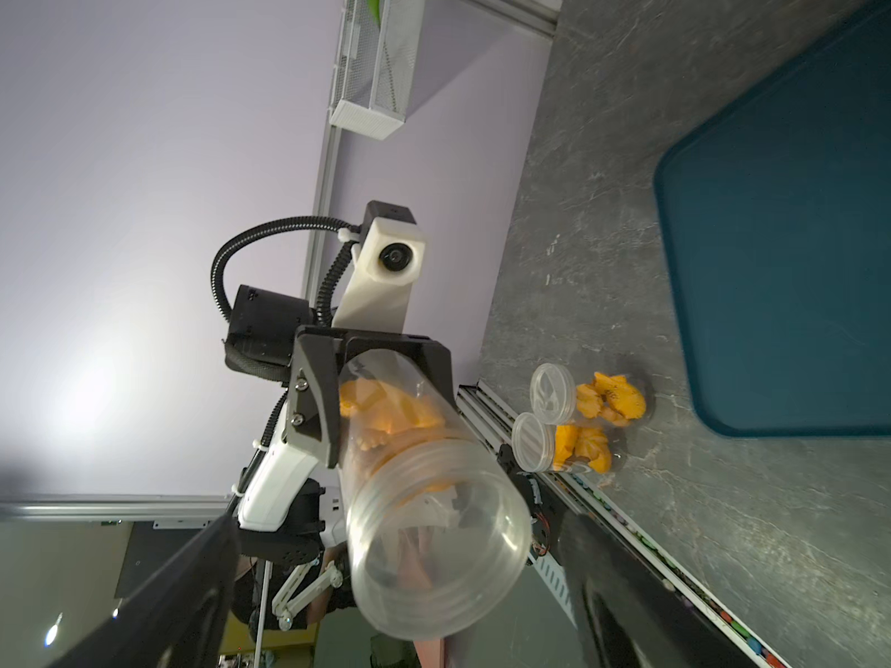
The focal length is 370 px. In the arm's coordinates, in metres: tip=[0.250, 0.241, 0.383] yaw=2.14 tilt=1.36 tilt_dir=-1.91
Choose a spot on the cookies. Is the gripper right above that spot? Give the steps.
Cookies: at (388, 409)
Where the gripper would land: right of the picture
Error right in the picture: about -0.060 m
Error up in the picture: about 0.043 m
Picture right, in the arm's axes = (cos(yaw), sin(yaw)) = (cos(2.14), sin(2.14)) = (-0.539, 0.842)
Picture up, in the arm's axes = (-sin(yaw), cos(yaw)) = (-0.842, -0.539)
Move = error right * picture right + error up * picture up = -0.060 * (-0.539, 0.842) + 0.043 * (-0.842, -0.539) = (-0.004, -0.074) m
Goal = tip + move = (0.250, 0.241) + (-0.004, -0.074) = (0.246, 0.167) m
Distance to move = sqrt((-0.004)^2 + (-0.074)^2) = 0.074 m
Lined up (within 0.02 m)? 0.074 >= 0.02, so no
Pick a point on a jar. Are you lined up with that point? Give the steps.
Jar: at (441, 538)
Where the gripper would land: right of the picture
Error right in the picture: about -0.027 m
Error up in the picture: about -0.003 m
Picture right, in the arm's axes = (cos(yaw), sin(yaw)) = (cos(2.14), sin(2.14)) = (-0.539, 0.842)
Picture up, in the arm's axes = (-sin(yaw), cos(yaw)) = (-0.842, -0.539)
Move = error right * picture right + error up * picture up = -0.027 * (-0.539, 0.842) + (-0.003) * (-0.842, -0.539) = (0.017, -0.021) m
Goal = tip + move = (0.250, 0.241) + (0.017, -0.021) = (0.267, 0.220) m
Distance to move = sqrt(0.017^2 + (-0.021)^2) = 0.027 m
Lined up (within 0.02 m)? 0.027 >= 0.02, so no
